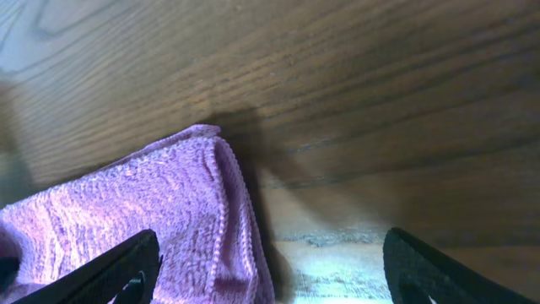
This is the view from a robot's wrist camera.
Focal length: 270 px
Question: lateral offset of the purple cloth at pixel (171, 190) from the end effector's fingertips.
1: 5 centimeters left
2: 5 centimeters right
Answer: 1

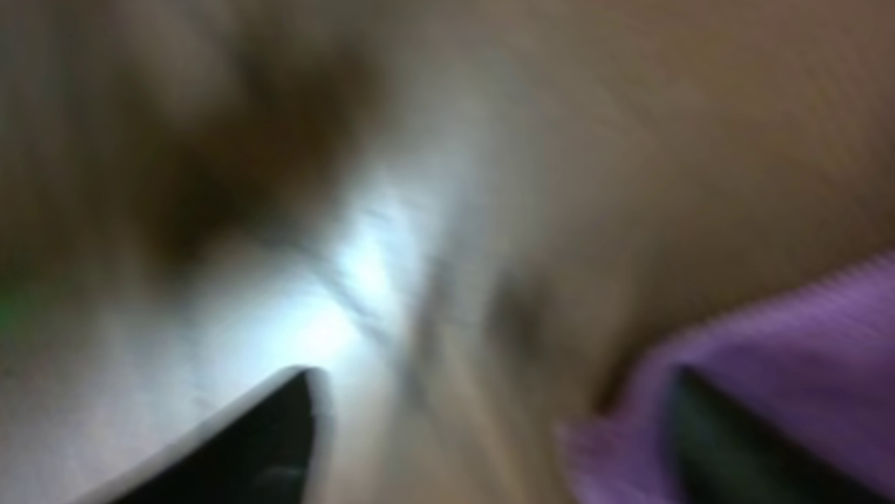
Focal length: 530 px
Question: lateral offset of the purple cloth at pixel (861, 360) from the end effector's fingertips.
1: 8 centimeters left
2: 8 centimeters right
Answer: 2

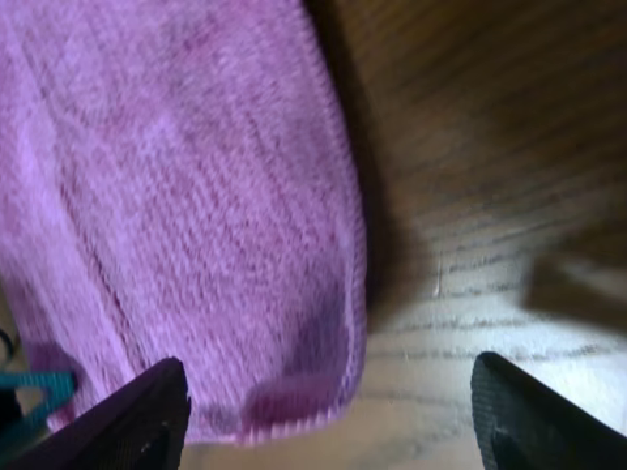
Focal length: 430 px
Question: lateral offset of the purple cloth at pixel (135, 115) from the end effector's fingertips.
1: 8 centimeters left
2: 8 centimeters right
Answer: 1

